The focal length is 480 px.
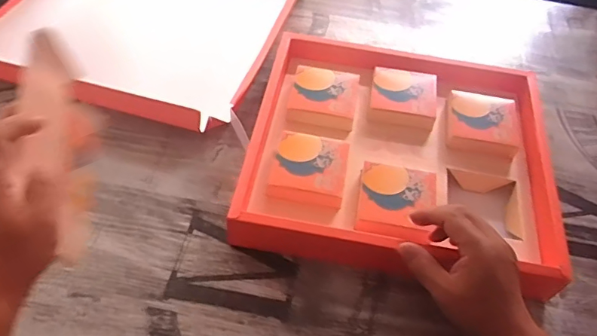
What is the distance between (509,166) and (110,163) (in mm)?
500

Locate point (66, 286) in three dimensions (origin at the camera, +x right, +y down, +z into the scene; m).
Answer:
(-0.245, 0.126, 0.504)

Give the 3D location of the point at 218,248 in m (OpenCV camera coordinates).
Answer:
(-0.091, 0.091, 0.541)

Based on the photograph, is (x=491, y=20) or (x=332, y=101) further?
(x=491, y=20)

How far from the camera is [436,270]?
0.438 meters

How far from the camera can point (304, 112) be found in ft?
2.024

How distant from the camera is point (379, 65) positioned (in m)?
0.674

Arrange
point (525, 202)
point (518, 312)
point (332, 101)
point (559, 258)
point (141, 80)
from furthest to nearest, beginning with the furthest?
point (141, 80)
point (332, 101)
point (525, 202)
point (559, 258)
point (518, 312)

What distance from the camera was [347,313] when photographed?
19.73 inches

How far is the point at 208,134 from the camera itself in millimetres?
646

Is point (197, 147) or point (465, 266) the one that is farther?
point (197, 147)

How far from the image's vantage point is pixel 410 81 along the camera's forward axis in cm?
65.4

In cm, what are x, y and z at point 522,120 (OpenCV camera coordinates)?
(30.0, -6.3, 63.8)

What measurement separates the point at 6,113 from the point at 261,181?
9.95 inches

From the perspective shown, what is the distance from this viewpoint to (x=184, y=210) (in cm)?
56.4

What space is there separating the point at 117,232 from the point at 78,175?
0.303 ft

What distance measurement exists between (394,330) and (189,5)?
62.9cm

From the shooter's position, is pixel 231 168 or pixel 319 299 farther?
pixel 231 168

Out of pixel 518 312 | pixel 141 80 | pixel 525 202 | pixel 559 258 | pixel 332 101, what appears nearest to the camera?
pixel 518 312

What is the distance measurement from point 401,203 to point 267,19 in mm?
429

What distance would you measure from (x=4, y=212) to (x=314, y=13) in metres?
0.619

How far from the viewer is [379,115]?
2.071 feet

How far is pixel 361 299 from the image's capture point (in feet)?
1.684
